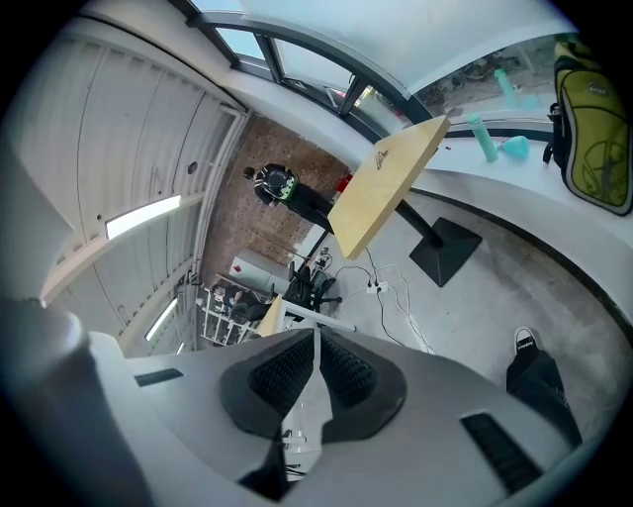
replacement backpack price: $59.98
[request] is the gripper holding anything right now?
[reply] no, it looks empty
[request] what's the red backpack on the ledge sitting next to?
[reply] the backpack is green, not red; it's by some teal items
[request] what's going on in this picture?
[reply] a fisheye view of a room turned on its side, with a light wooden table, a person standing by a brick wall, windows, and a green backpack on a ledge.
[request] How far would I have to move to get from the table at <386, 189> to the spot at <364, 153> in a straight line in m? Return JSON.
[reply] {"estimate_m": 1.61}
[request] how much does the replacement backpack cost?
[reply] the replacement backpack costs $59.98.
